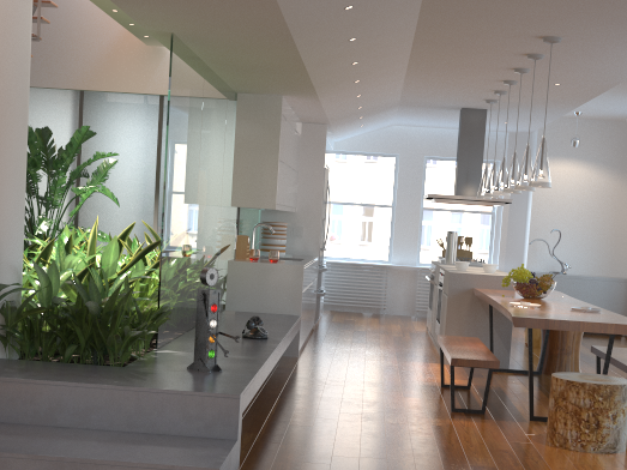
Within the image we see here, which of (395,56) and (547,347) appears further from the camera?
(547,347)

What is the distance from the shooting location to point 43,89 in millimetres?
10111

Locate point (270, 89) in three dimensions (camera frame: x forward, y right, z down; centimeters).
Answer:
(894, -36, -120)

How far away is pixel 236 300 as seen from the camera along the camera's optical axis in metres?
9.37

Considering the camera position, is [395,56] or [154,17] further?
[395,56]

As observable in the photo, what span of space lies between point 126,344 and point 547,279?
400cm

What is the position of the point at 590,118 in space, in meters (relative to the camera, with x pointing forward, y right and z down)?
(13.48, 3.48, -1.46)

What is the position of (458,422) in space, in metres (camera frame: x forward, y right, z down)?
(6.66, 0.92, 1.19)

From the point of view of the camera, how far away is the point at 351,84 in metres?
9.07

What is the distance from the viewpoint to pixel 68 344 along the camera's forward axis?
575 centimetres

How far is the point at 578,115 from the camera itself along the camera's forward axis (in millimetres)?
12942

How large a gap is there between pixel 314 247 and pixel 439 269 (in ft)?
5.23

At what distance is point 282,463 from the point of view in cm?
524

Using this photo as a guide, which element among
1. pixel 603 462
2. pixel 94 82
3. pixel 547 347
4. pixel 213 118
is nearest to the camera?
pixel 603 462

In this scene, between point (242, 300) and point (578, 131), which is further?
point (578, 131)

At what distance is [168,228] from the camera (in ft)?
21.7

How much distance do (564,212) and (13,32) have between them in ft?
30.6

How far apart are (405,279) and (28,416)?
9.66 m

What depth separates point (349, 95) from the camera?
32.0ft

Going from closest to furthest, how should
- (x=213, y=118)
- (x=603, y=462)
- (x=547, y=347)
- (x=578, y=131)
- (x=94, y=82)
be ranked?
(x=603, y=462) < (x=213, y=118) < (x=547, y=347) < (x=94, y=82) < (x=578, y=131)

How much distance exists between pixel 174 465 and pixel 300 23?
8.81 ft

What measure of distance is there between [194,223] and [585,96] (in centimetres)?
437

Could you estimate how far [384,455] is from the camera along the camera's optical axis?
18.3ft
